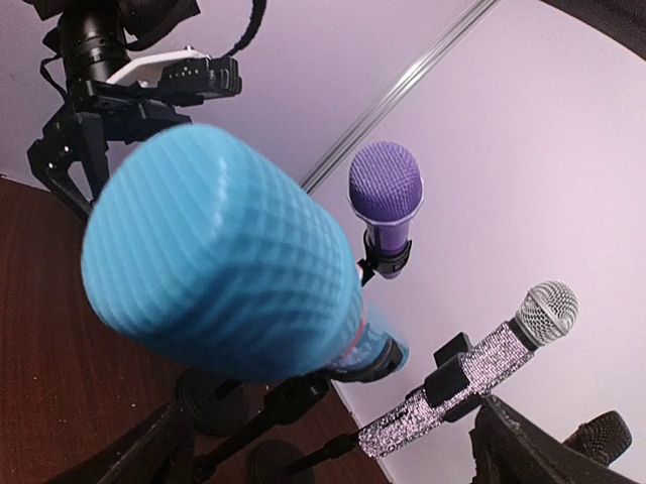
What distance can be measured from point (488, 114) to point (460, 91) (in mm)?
88

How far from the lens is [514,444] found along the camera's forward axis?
67mm

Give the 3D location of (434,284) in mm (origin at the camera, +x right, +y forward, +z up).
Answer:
(200, 621, -85)

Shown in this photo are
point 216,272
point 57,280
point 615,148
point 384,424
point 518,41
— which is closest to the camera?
point 216,272

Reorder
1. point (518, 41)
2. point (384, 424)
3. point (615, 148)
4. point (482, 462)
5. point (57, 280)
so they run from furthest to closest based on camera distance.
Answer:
point (518, 41), point (615, 148), point (57, 280), point (384, 424), point (482, 462)

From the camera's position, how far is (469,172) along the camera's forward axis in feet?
2.022

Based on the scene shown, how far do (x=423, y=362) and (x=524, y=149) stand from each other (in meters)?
0.444

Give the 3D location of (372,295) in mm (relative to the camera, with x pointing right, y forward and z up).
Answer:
(92, 694, -115)

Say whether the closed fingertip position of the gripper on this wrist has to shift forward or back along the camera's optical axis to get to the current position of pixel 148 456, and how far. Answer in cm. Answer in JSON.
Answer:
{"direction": "back", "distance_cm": 2.7}

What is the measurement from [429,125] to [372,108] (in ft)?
0.479

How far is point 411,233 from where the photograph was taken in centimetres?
66.9

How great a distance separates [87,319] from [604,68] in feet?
3.192

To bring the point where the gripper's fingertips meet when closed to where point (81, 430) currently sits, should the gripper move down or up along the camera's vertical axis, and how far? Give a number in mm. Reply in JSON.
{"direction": "down", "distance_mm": 152}

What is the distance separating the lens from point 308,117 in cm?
69.9

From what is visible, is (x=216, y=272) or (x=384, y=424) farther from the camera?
(x=384, y=424)

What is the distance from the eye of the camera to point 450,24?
25.68 inches

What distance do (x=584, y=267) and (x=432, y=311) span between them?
29.2cm

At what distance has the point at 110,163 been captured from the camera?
52.1 cm

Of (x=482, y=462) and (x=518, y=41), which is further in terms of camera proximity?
(x=518, y=41)

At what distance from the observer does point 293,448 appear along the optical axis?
0.447 m

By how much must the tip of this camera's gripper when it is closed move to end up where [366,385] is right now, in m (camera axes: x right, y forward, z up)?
(0.078, 0.563, -0.243)

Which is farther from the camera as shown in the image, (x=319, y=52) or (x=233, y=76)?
(x=319, y=52)

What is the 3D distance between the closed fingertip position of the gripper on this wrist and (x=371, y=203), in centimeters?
12.7

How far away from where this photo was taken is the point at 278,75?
1.917 ft

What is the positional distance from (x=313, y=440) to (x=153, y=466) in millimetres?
517

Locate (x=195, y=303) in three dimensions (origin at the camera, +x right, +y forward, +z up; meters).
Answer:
(-0.017, 0.042, -0.008)

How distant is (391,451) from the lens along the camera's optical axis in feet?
0.918
